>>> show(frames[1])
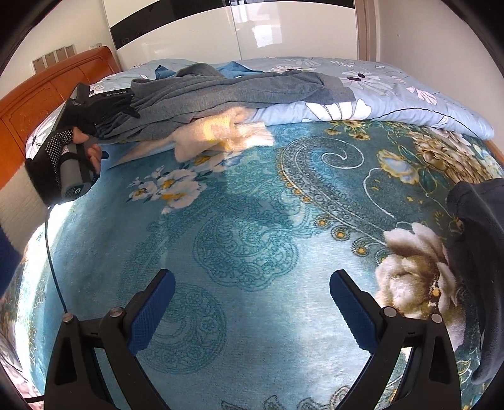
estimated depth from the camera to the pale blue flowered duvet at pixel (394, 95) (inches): 11.8
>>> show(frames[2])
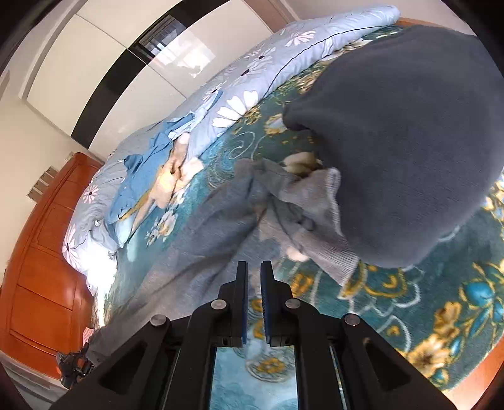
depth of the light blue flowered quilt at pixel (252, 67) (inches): 19.3
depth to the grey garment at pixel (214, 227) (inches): 8.4
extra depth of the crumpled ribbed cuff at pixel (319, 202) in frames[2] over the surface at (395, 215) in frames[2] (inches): 1.7
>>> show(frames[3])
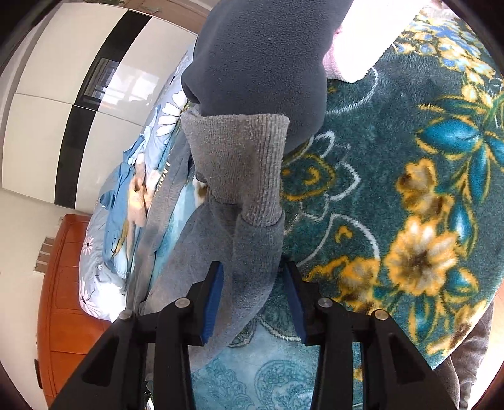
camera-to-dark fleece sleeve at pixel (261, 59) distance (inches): 2.8
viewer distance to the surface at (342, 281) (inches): 3.9
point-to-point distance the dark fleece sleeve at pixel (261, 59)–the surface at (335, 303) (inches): 4.8
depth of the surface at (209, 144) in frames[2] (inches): 19.7
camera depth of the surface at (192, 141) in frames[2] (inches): 20.0
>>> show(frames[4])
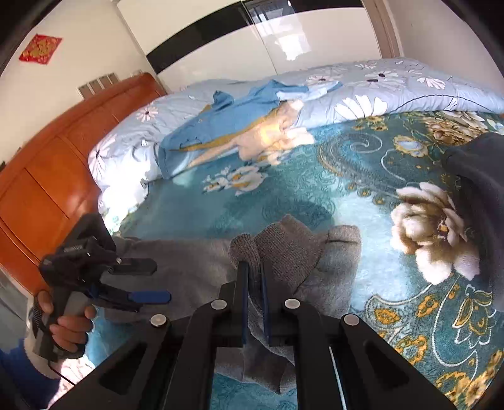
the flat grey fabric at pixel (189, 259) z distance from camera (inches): 11.5
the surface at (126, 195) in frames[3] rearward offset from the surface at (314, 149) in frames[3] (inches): 17.2
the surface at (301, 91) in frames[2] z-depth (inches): 14.3
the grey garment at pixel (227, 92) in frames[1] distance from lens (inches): 11.3
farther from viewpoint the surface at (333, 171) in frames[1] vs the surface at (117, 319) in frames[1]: surface at (333, 171) in frames[1]
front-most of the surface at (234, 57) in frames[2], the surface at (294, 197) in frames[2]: surface at (294, 197) in frames[2]
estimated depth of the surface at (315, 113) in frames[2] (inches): 5.9
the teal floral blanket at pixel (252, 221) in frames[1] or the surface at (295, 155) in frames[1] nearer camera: teal floral blanket at pixel (252, 221) in frames[1]
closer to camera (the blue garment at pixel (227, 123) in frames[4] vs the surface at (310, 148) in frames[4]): surface at (310, 148) in frames[4]
